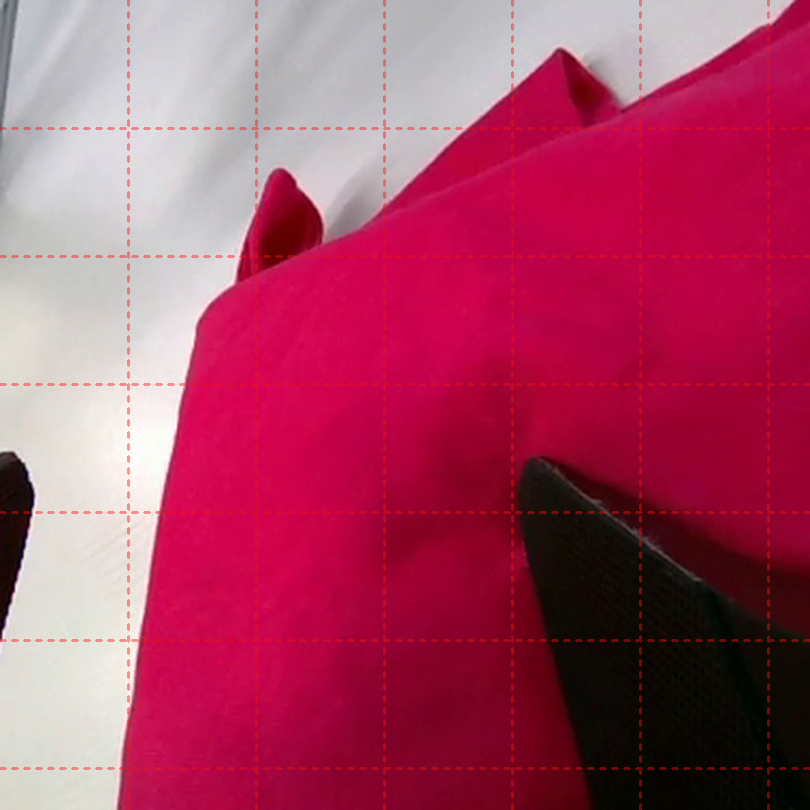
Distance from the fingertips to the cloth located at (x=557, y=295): 0.061 metres.
